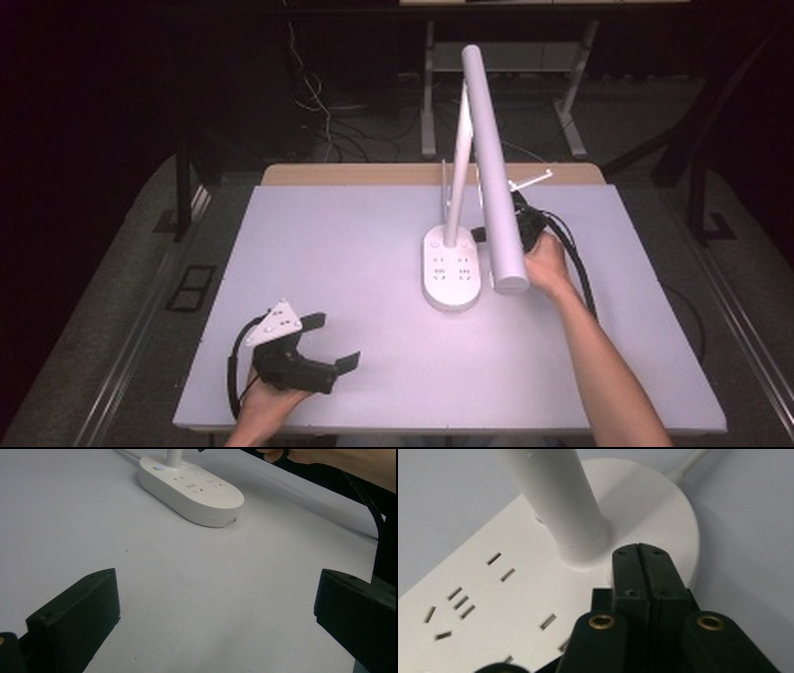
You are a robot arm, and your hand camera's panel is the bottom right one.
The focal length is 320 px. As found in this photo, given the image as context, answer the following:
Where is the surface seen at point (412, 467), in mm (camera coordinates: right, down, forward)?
(-142, -73, 247)

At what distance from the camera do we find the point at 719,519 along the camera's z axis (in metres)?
0.17

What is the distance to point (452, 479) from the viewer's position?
0.23 meters

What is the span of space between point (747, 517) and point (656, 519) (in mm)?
57

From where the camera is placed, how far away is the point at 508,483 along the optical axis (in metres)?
0.22

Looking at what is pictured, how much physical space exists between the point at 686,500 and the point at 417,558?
17.0cm

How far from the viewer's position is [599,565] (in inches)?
5.58

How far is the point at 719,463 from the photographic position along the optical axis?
18.4 centimetres

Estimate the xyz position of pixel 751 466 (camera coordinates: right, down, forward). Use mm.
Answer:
(89, -54, 177)

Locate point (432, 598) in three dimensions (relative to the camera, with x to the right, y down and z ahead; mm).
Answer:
(-78, 18, 156)

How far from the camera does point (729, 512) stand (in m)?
0.17

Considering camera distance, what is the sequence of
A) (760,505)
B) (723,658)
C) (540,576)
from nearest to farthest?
(723,658)
(540,576)
(760,505)

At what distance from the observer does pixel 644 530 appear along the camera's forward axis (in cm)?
14.4

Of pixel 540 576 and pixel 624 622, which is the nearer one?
pixel 624 622

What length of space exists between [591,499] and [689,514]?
0.169 ft

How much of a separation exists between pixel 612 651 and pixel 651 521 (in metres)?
0.09

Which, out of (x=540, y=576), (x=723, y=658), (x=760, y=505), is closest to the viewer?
(x=723, y=658)

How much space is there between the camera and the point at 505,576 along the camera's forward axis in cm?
15.1

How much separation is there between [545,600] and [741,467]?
132mm

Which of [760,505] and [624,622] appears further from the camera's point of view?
[760,505]

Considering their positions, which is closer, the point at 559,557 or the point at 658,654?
the point at 658,654

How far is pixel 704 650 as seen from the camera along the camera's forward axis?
0.202 ft

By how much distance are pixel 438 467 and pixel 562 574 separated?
6.31 inches
